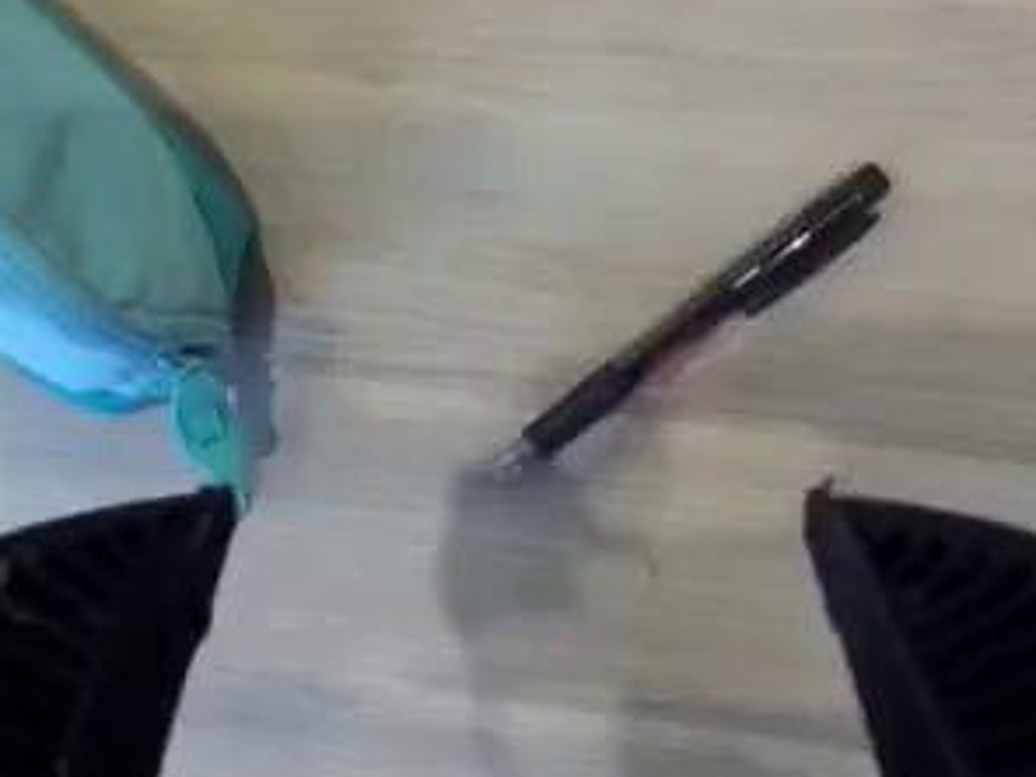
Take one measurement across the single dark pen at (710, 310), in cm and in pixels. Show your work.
Actual span ~ 14.1 cm
Edges: (495, 468), (892, 179)
Span in pixels = sqrt((892 - 495)**2 + (468 - 179)**2) = 491 px
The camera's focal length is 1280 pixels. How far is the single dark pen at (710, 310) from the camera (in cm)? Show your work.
Distance from the camera = focal length * actual span / span in pixels = 1280 * 14.1 / 491 = 36.8 cm
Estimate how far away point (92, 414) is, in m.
0.400
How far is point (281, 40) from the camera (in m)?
0.396
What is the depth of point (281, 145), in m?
0.396
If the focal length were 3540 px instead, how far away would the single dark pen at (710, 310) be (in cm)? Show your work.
Distance from the camera = focal length * actual span / span in pixels = 3540 * 14.1 / 491 = 101.7 cm
